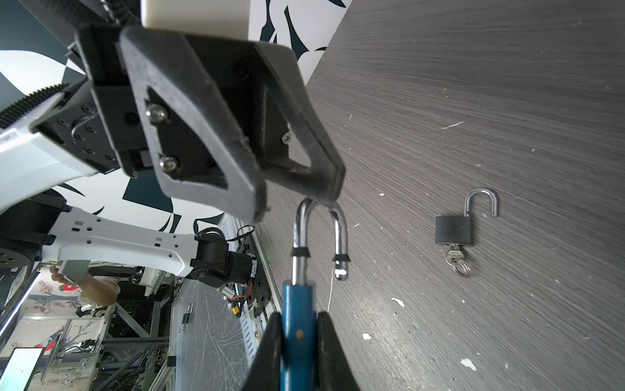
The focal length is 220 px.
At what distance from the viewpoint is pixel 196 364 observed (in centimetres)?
58.3

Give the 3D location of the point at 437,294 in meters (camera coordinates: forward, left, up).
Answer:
(0.232, -0.148, -0.097)

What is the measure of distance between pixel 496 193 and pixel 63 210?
555 mm

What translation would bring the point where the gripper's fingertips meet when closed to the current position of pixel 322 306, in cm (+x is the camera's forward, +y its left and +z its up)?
(24.7, -3.9, -10.8)

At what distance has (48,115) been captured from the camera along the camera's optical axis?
0.176 m

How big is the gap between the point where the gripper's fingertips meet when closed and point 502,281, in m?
0.214

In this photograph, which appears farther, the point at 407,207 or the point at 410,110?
the point at 410,110

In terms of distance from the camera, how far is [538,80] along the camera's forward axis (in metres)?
0.222

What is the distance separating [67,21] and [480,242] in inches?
14.34

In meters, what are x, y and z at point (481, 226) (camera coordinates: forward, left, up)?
(0.221, -0.186, -0.028)

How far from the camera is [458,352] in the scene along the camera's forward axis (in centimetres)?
20.5

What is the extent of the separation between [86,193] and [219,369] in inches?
22.07

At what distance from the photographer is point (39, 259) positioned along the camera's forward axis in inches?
11.98

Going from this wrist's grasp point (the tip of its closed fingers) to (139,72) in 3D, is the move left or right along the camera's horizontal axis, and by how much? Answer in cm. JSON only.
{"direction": "left", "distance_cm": 5.7}

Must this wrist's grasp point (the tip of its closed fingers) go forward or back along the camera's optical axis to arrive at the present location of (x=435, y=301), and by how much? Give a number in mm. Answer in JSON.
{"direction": "forward", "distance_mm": 137}

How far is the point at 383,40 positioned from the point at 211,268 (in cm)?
53.0

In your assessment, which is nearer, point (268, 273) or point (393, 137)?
point (393, 137)

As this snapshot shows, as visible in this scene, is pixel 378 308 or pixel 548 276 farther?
pixel 378 308

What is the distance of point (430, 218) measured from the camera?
0.854 feet

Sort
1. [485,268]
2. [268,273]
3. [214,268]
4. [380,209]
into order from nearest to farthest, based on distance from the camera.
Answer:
[485,268] → [380,209] → [214,268] → [268,273]

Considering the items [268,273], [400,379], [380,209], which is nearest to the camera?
[400,379]

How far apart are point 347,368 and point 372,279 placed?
0.252 m

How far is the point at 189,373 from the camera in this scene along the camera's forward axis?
1.951 ft

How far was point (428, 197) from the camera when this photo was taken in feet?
0.881

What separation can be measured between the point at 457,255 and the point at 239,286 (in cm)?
43.5

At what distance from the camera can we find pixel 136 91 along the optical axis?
0.278 feet

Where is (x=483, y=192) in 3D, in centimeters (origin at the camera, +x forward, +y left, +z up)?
(22.8, -19.4, 0.5)
